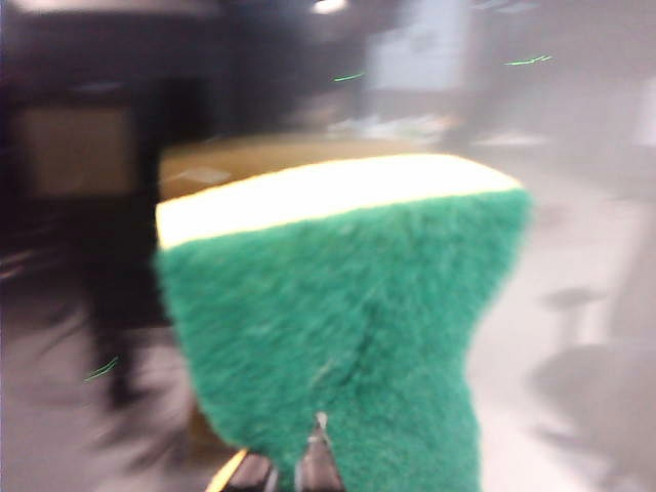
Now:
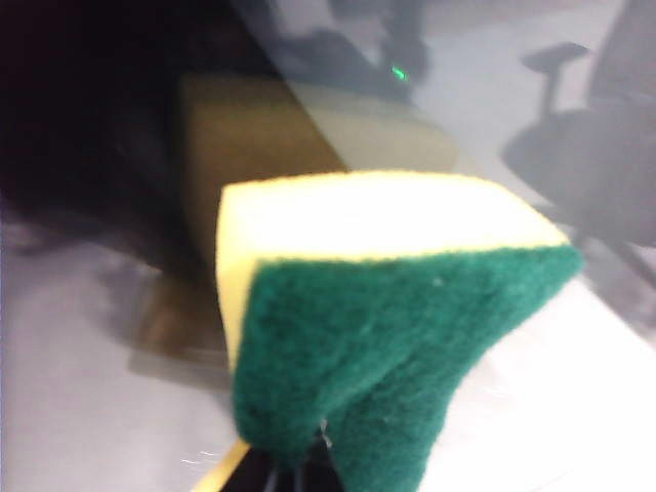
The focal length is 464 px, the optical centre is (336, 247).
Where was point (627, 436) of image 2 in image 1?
out of view
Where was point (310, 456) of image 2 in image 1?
on the gripper
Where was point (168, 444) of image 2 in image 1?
out of view
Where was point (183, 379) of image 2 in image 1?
out of view
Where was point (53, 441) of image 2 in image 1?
out of view
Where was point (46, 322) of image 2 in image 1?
out of view
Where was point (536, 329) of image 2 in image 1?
out of view
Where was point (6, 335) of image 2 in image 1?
out of view
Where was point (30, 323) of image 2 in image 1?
out of view
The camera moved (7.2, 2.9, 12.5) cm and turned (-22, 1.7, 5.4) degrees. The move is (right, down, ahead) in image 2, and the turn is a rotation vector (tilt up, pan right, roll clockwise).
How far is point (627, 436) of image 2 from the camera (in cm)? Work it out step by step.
In image 1: out of view, so can't triangulate
Depth by eye ≈ 48.9 cm
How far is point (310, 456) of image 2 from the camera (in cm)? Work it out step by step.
In image 1: it moves with the camera, so can't triangulate
Depth by eye ≈ 8.2 cm
